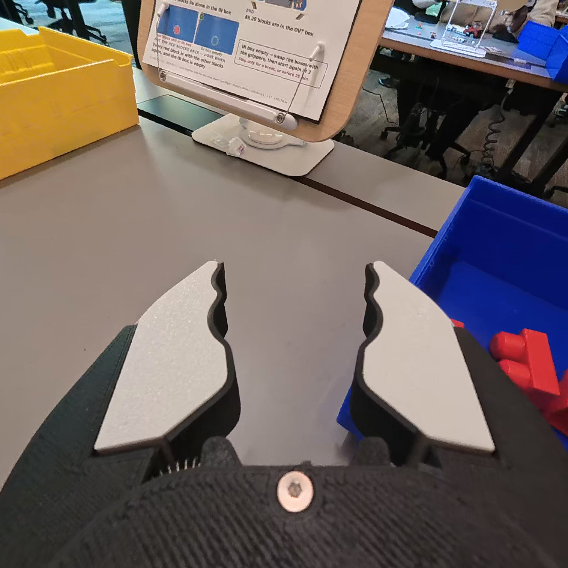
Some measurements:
Is point x=541, y=457 in front of point x=322, y=448, as seen from the camera? (Y/N) Y
How far away from the viewer does point x=19, y=17 sit? approx. 2.924 m
Between point x=504, y=156 and point x=159, y=221, which is nearer the lens? point x=159, y=221
Tell me how far into the scene point x=545, y=59 sits, measured from the camera. approx. 1.250 m
Tell me how far into the scene point x=340, y=182 sits, measured from the camera. approx. 0.487 m
Based on this photo, what's the distance between point x=19, y=17 and point x=504, y=156? approx. 4.540 m
How far is it from point x=159, y=221 over to point x=541, y=457? approx. 0.406 m
